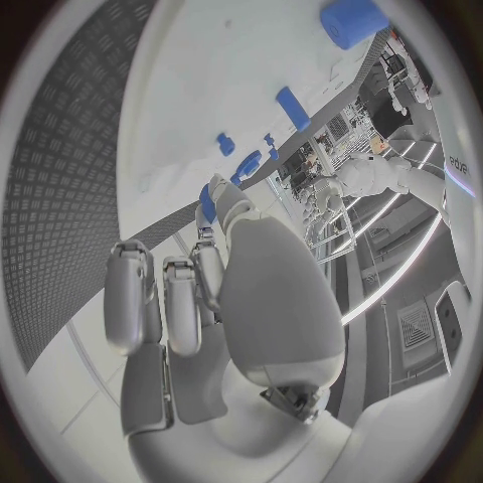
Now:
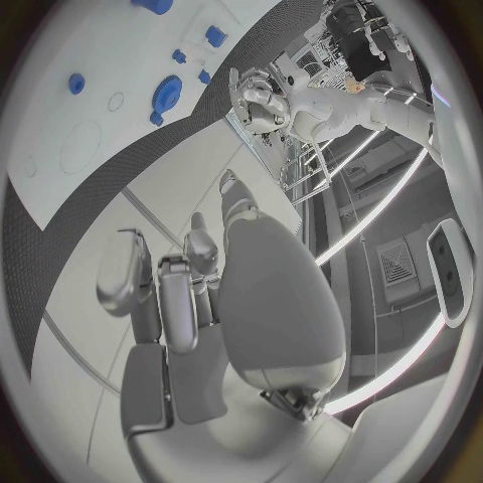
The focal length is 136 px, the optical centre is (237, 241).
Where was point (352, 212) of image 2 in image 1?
[374, 275]
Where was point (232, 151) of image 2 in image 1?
[267, 207]
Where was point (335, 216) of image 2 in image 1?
[357, 279]
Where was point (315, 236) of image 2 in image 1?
[336, 298]
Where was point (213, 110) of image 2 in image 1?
[264, 173]
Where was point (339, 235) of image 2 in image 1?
[360, 299]
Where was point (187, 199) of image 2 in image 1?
[222, 244]
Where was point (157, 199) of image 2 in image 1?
[195, 237]
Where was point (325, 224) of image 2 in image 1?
[347, 287]
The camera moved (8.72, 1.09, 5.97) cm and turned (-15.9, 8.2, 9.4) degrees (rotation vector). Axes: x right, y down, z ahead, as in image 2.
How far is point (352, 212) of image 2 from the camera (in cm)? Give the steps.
In image 1: (374, 275)
Lens distortion: too large to triangulate
Depth ≈ 241.2 cm
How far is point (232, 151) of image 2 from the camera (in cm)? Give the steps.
In image 1: (267, 207)
Lens distortion: too large to triangulate
Depth ≈ 121.7 cm
